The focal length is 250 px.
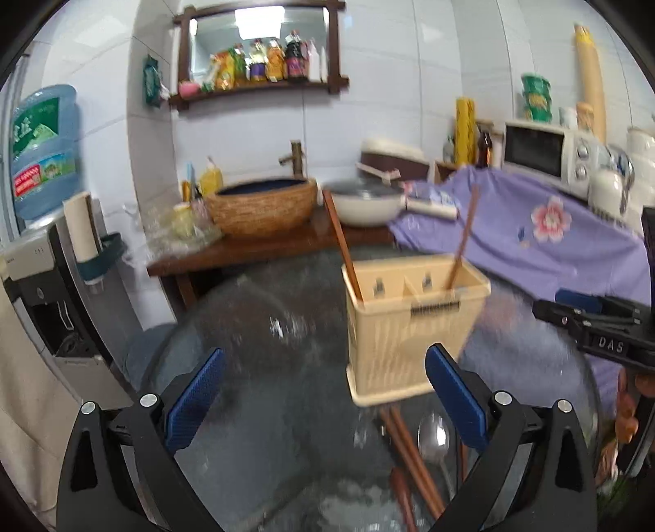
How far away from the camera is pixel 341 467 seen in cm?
20.9

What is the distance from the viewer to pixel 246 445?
0.23 meters

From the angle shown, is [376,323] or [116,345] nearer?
[376,323]

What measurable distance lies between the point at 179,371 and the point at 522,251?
936 mm

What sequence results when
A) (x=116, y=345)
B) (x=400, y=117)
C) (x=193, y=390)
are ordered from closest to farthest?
(x=193, y=390), (x=116, y=345), (x=400, y=117)

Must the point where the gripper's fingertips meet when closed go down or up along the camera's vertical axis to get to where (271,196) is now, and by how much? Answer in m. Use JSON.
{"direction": "up", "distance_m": 0.257}

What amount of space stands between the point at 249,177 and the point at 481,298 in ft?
3.44

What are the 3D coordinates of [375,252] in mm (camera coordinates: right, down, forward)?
(129, -62, 665)

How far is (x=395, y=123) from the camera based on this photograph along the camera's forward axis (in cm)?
103.3

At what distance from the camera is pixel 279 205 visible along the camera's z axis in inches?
27.33

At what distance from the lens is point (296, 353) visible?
0.36 m

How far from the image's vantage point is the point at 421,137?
1090 mm

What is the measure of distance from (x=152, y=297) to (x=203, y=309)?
1.570 feet

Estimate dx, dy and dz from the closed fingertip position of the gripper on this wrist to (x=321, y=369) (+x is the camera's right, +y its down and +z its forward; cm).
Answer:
(-0.7, 9.8, 20.4)

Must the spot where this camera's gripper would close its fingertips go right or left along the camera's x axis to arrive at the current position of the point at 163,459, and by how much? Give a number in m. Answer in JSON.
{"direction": "left", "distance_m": 0.041}

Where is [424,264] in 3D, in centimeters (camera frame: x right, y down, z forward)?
(11.0, -1.2, 26.8)

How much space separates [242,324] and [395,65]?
1295mm

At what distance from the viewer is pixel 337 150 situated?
1051mm

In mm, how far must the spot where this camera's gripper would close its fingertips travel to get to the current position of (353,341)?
122

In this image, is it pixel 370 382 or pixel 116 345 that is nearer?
pixel 370 382

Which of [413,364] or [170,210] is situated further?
[170,210]

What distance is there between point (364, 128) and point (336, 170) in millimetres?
246

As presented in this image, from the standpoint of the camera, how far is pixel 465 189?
928mm

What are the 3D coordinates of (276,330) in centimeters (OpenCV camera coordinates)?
(-8.4, 9.2, 40.8)

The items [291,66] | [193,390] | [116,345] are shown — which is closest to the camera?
[193,390]

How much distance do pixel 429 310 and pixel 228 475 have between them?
27.3 centimetres

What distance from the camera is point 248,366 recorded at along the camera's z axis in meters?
0.34
